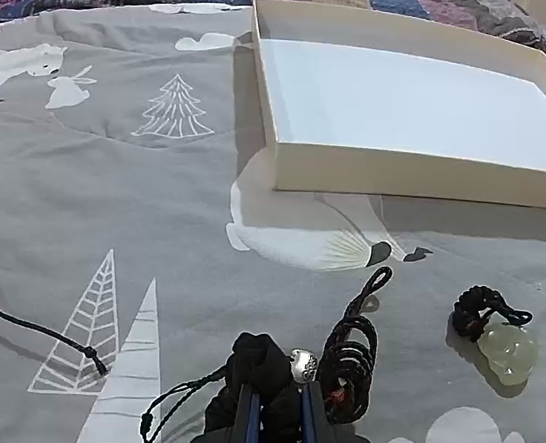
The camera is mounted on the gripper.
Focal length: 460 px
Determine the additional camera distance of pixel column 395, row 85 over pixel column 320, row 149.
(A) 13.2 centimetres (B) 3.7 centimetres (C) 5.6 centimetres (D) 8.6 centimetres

A

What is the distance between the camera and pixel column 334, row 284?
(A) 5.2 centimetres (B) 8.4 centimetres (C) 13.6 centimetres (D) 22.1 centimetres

D

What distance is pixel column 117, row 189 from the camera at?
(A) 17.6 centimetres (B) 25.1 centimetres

B

